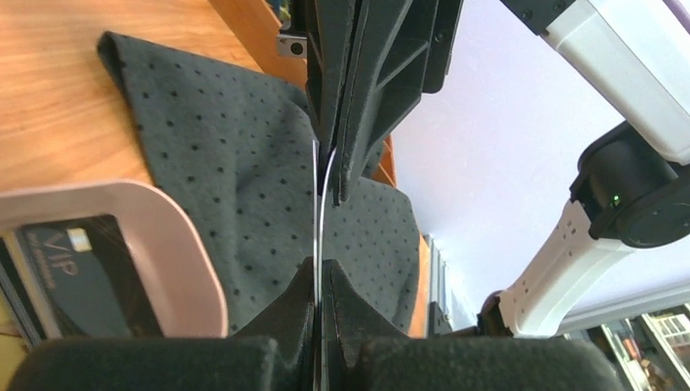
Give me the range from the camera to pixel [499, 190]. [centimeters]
83.5 centimeters.

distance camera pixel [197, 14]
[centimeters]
41.2 centimeters.

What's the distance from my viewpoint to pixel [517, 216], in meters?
0.850 meters.

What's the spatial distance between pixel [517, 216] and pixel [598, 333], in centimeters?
453.3 centimeters.

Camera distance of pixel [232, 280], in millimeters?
270 millimeters.

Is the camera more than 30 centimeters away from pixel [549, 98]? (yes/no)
Yes.

